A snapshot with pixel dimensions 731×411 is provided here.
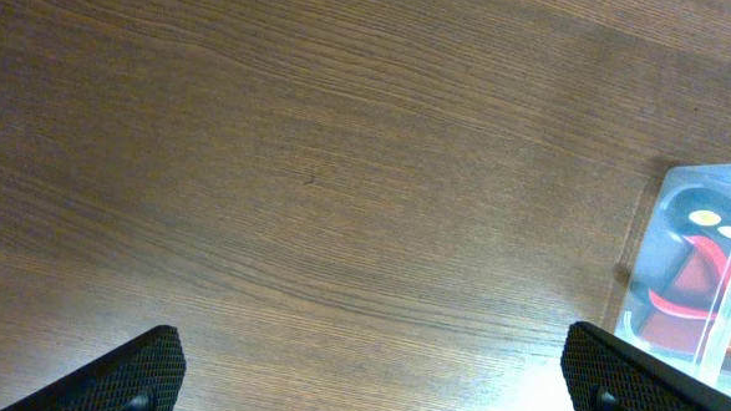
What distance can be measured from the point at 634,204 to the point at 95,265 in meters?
0.43

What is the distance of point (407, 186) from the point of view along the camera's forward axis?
1.037ft

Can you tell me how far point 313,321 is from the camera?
325 millimetres

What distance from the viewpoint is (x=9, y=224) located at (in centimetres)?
30.5

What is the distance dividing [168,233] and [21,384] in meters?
0.17

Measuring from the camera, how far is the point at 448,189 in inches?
12.52

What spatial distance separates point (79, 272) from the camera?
12.26 inches

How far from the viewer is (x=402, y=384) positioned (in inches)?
13.16

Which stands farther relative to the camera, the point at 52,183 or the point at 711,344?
the point at 711,344

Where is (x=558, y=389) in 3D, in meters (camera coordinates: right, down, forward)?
(0.166, 0.158, 0.342)

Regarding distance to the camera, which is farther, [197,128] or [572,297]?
[572,297]

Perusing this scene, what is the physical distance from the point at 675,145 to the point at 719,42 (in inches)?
3.45

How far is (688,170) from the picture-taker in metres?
0.33

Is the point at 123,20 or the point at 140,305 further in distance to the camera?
the point at 140,305

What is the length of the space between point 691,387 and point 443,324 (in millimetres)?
277

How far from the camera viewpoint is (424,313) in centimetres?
32.8

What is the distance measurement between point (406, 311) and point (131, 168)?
9.38 inches

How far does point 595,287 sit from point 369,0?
29.4 cm

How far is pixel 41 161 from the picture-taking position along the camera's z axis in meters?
0.30

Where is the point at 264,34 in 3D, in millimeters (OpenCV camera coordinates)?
(-74, -126, 299)

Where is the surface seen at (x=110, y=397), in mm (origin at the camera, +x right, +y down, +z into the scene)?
(-45, 34, 72)
